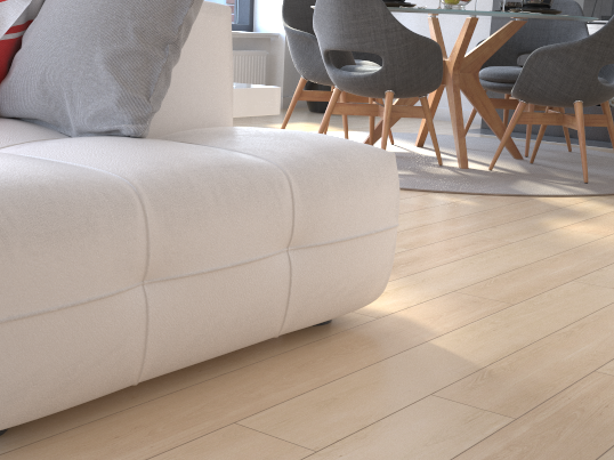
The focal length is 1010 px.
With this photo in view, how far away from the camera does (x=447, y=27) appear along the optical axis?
26.2 ft

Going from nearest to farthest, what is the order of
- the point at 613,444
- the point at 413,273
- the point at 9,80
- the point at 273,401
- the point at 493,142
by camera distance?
the point at 613,444 → the point at 273,401 → the point at 9,80 → the point at 413,273 → the point at 493,142

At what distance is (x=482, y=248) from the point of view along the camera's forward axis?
10.9 feet

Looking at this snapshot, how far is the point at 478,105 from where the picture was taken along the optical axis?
5.62m

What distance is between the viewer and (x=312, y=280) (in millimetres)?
2138

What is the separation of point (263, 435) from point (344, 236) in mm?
612

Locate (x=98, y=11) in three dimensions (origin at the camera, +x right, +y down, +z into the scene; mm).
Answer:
(-439, -458, 2163)

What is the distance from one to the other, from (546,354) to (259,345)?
0.63m

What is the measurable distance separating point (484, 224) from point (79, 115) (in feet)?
6.46

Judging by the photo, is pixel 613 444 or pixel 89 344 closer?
pixel 89 344

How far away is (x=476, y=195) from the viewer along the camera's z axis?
14.5 ft

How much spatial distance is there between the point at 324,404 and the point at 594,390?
22.1 inches

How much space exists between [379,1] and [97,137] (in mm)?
2925

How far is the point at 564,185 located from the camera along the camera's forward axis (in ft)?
15.7

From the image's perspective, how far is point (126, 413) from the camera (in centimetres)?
177

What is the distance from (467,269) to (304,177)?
107 centimetres

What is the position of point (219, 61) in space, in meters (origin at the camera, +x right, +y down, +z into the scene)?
(-0.22, -0.42, 2.57)

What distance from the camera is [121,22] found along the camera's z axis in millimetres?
2144

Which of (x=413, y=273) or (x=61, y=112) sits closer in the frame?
(x=61, y=112)

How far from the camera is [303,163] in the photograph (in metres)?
2.11

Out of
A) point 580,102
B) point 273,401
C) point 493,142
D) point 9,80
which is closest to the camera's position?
point 273,401

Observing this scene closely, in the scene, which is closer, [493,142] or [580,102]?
[580,102]

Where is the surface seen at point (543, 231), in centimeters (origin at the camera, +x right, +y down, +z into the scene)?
(85, 1, 368)
